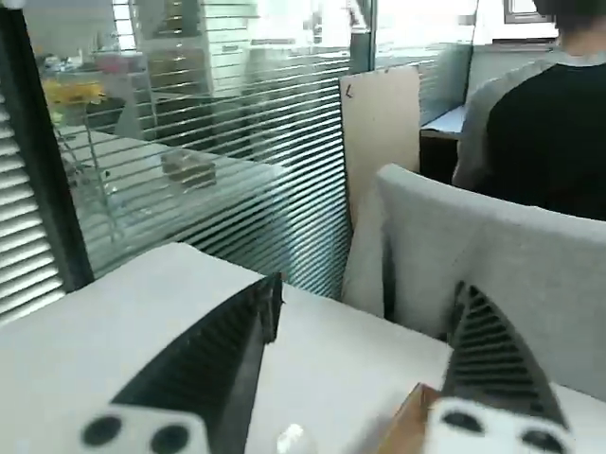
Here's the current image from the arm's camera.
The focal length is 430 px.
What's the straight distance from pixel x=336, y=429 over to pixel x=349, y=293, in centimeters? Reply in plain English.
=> Taking depth into account, pixel x=336, y=429 and pixel x=349, y=293 are 22.0 cm apart.
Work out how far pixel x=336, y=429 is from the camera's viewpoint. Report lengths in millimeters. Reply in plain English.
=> The camera sees pixel x=336, y=429 at a depth of 447 mm.
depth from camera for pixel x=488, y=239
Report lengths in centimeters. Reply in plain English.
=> Along the camera's viewing axis, pixel x=488, y=239 is 49.2 cm out.
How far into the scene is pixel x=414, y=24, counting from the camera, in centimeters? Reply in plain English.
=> In this image, the depth of pixel x=414, y=24 is roughly 158.2 cm.
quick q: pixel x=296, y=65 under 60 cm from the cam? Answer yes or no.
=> No.
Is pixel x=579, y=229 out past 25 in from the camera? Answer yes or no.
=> No.
